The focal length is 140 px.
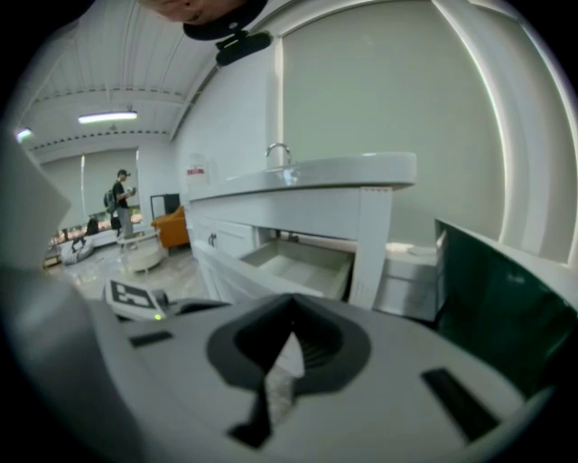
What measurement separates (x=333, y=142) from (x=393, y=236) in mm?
699

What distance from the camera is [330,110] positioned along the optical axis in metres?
0.715

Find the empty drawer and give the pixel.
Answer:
(302,267)

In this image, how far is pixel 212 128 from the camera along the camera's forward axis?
4.323 feet

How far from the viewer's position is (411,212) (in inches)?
24.49

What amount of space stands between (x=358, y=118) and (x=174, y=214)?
2572mm

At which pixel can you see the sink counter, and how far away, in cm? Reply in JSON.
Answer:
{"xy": [306, 172], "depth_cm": 24.6}

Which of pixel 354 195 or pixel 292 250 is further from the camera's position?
pixel 292 250

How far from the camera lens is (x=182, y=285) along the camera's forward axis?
1048mm

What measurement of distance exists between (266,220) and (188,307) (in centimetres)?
25.6

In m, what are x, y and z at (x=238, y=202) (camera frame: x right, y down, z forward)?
(-0.167, -0.087, 0.404)

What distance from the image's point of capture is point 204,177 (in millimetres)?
1445

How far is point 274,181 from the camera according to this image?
0.959 ft

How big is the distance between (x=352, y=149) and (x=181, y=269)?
2.005 meters

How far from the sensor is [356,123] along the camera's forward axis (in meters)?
0.658

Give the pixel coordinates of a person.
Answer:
[123, 194]

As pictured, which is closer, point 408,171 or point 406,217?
point 408,171

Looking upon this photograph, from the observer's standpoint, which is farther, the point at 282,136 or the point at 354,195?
the point at 282,136

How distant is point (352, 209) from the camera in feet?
0.728

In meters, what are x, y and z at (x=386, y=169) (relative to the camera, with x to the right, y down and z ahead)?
(0.142, -0.091, 0.172)
